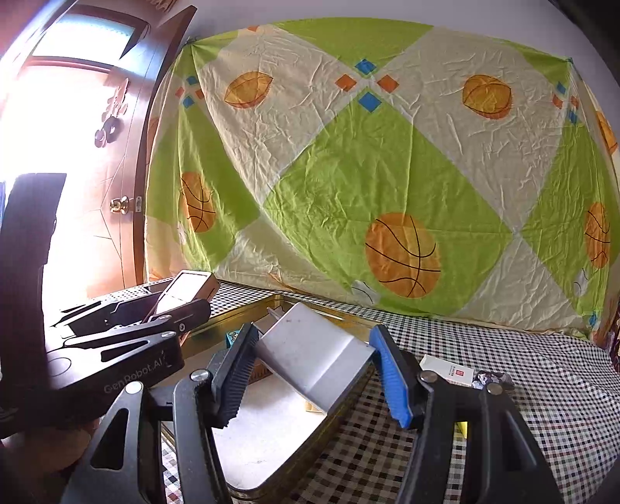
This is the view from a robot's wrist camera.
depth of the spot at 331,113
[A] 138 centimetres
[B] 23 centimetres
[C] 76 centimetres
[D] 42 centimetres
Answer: [D] 42 centimetres
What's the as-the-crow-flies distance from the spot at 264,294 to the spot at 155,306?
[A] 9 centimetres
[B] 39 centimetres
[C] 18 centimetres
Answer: [B] 39 centimetres
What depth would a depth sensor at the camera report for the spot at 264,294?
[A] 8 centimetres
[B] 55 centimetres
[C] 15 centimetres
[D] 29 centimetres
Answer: [B] 55 centimetres
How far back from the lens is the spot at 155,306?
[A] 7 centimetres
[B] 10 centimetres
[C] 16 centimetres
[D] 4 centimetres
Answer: [C] 16 centimetres
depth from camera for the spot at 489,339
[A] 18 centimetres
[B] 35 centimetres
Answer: [B] 35 centimetres
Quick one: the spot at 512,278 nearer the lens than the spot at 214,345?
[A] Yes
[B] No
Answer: [B] No
